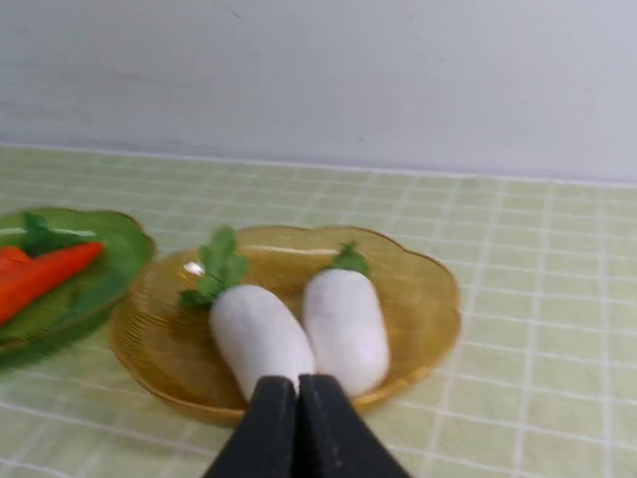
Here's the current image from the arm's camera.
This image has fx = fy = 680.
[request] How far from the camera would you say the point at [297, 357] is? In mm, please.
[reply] I'd say 428 mm.
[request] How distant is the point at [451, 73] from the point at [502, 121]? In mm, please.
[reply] My estimate is 80 mm.
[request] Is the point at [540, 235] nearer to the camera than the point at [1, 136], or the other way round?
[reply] That's the point at [540, 235].
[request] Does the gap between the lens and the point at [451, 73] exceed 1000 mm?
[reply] No.
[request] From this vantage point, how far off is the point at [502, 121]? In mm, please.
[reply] I'd estimate 789 mm.
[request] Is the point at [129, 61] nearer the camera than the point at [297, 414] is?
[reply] No.
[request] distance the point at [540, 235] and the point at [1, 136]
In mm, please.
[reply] ~817 mm
